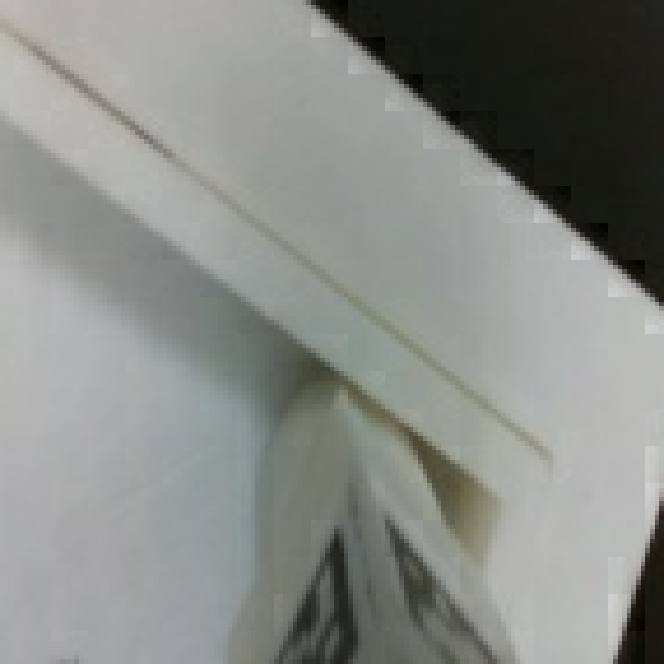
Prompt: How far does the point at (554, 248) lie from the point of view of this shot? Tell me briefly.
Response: In camera coordinates, the point at (554, 248) has a depth of 0.121 meters.

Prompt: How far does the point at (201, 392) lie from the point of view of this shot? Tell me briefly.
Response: In camera coordinates, the point at (201, 392) has a depth of 0.143 meters.

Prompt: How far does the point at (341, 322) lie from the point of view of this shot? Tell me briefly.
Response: In camera coordinates, the point at (341, 322) has a depth of 0.119 meters.

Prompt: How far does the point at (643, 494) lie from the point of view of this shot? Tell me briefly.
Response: In camera coordinates, the point at (643, 494) has a depth of 0.128 meters.

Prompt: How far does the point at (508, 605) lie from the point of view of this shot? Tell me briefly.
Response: In camera coordinates, the point at (508, 605) has a depth of 0.127 meters.

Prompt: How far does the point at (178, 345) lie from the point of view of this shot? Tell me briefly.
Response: In camera coordinates, the point at (178, 345) has a depth of 0.141 meters.

